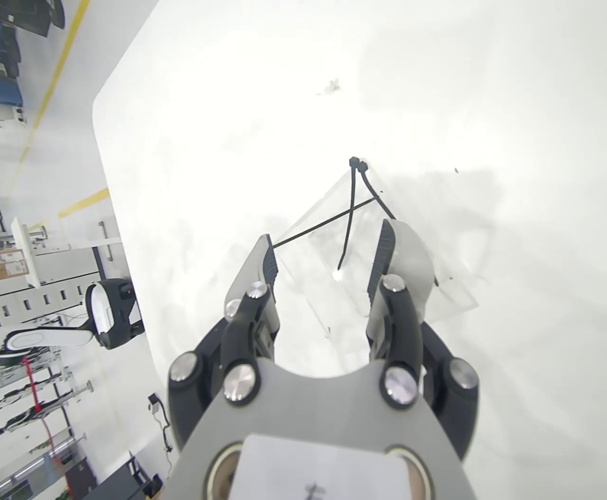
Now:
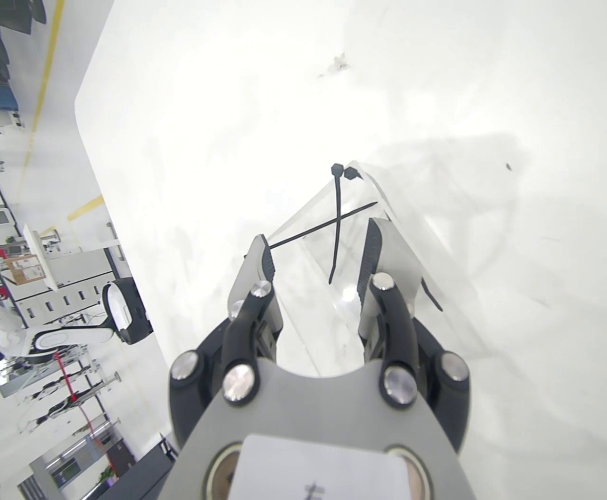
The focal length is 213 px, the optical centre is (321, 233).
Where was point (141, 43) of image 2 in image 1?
[167, 56]
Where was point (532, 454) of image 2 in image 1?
[480, 415]
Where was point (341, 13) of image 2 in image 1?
[336, 50]
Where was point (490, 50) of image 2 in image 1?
[440, 84]
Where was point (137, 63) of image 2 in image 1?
[161, 72]
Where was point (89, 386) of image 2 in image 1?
[56, 396]
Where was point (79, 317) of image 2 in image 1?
[57, 319]
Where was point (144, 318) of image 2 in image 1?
[127, 321]
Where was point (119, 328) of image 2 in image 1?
[99, 331]
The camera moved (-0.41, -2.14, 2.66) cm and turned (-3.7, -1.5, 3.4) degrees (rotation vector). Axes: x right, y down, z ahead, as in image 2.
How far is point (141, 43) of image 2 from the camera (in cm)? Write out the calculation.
Same point in image 1: (167, 56)
Lens distortion: small
With the camera's turn undone = (167, 56) rotated by (3.7, 1.5, -3.4) degrees = (156, 45)
Shift in x = 156 - 141 = 15 px
Pixels from centre = 156 - 321 = -165 px
Depth = (focal length × move right - pixels from centre × move ahead) / shift = (213 × (-0.41) - (-165) × 2.66) / 15 = (-87.33 - (-438.9)) / 15 = 351.57 / 15 = 23.4 cm
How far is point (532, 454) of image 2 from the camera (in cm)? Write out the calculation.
Same point in image 1: (480, 415)
Lens distortion: small
With the camera's turn undone = (480, 415) rotated by (3.7, 1.5, -3.4) degrees = (490, 386)
Shift in y = 386 - 454 = -68 px
Pixels from centre = 386 - 233 = 153 px
Depth = (focal length × move down - pixels from centre × move ahead) / shift = (213 × (-2.14) - 153 × 2.66) / (-68) = (-455.82 - 406.98) / (-68) = -862.8 / (-68) = 12.7 cm
